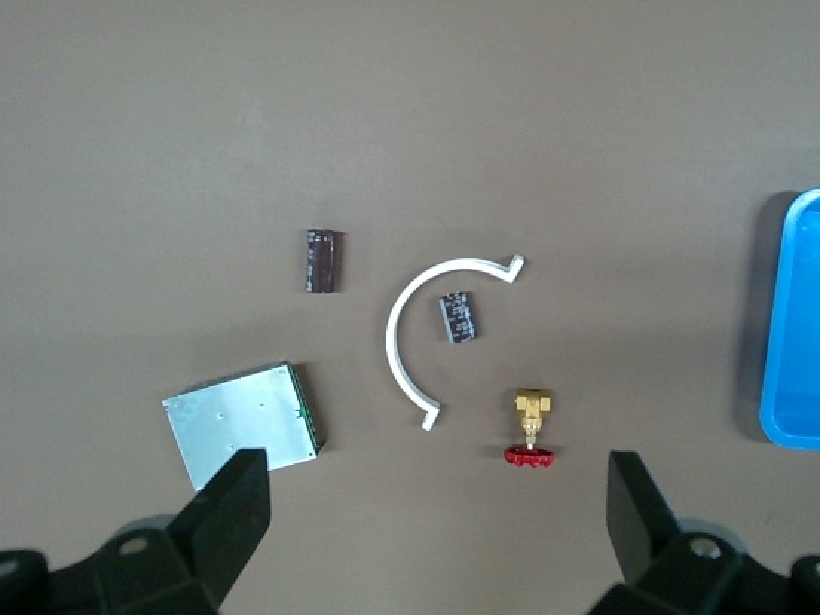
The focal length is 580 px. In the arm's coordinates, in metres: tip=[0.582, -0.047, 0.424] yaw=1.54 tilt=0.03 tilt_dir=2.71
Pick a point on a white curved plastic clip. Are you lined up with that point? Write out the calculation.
White curved plastic clip: at (507, 274)
Going straight down, the gripper lands at: (459, 304)
Error right in the image ≈ 0.048 m
Error up in the image ≈ 0.029 m
Image right, in the arm's axes = (cos(yaw), sin(yaw)) = (cos(1.54), sin(1.54)) = (0.031, 1.000)
Image up, in the arm's axes = (-sin(yaw), cos(yaw)) = (-1.000, 0.031)
Move = error right * image right + error up * image up = 0.048 * (0.031, 1.000) + 0.029 * (-1.000, 0.031) = (-0.028, 0.049) m
Target = tip + move = (0.582, -0.047) + (-0.028, 0.049) = (0.554, 0.002) m
Distance to move = sqrt((-0.028)^2 + 0.049^2) = 0.056 m
Lined up (within 0.02 m)? 0.056 >= 0.02, so no
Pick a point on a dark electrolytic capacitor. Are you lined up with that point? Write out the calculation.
Dark electrolytic capacitor: at (318, 236)
Going straight down, the gripper lands at: (459, 304)
Error right in the image ≈ -0.135 m
Error up in the image ≈ 0.069 m
Image right, in the arm's axes = (cos(yaw), sin(yaw)) = (cos(1.54), sin(1.54)) = (0.031, 1.000)
Image up, in the arm's axes = (-sin(yaw), cos(yaw)) = (-1.000, 0.031)
Move = error right * image right + error up * image up = -0.135 * (0.031, 1.000) + 0.069 * (-1.000, 0.031) = (-0.073, -0.133) m
Target = tip + move = (0.582, -0.047) + (-0.073, -0.133) = (0.509, -0.180) m
Distance to move = sqrt((-0.073)^2 + (-0.133)^2) = 0.152 m
Lined up (within 0.02 m)? 0.152 >= 0.02, so no
